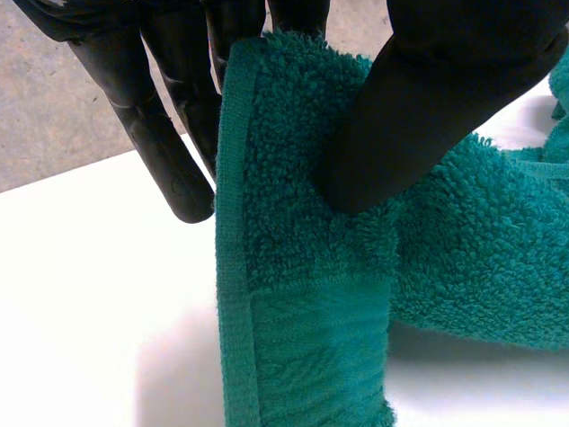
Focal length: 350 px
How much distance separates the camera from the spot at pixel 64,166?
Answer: 60.7 cm
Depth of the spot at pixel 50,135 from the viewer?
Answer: 58.3 cm
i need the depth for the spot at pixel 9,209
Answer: 50.2 cm
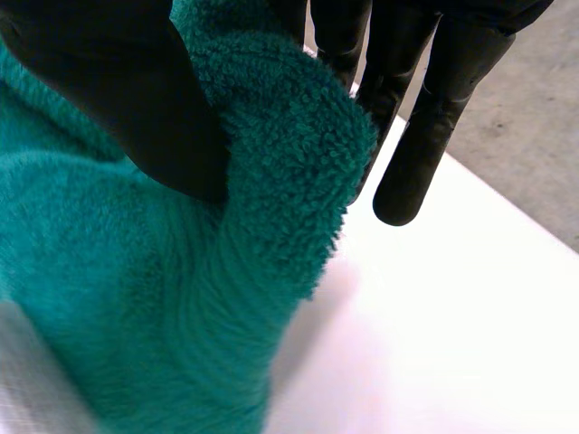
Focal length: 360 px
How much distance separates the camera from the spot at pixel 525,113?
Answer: 50.5 cm
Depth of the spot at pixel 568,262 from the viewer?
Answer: 46.5 cm
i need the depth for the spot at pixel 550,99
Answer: 48.3 cm
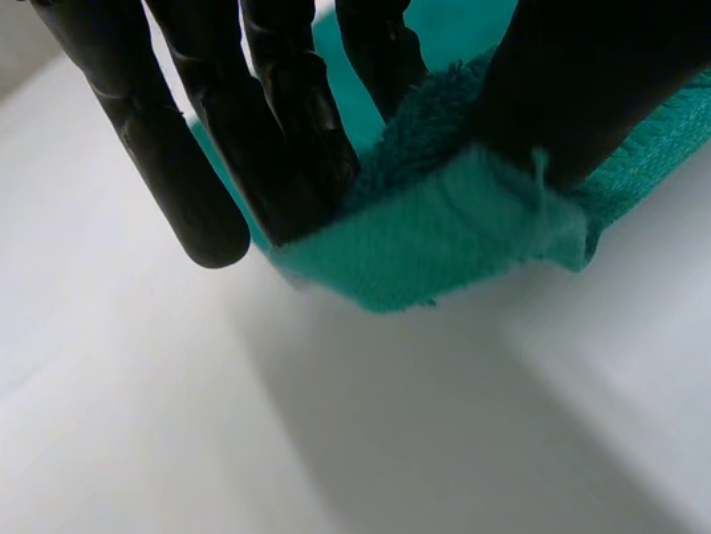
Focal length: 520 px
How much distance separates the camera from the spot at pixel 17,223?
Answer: 45.1 cm
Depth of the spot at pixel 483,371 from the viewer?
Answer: 21.8 cm
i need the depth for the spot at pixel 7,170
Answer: 53.6 cm
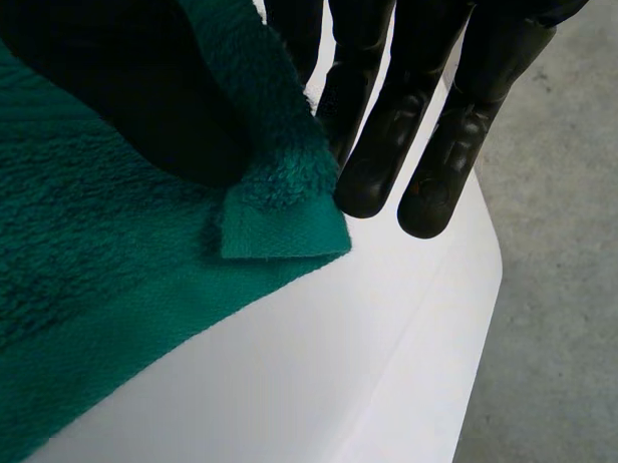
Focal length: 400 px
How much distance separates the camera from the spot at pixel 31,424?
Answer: 10.9 cm
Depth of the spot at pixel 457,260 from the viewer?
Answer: 41.8 cm
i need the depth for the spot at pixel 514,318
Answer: 62.3 cm
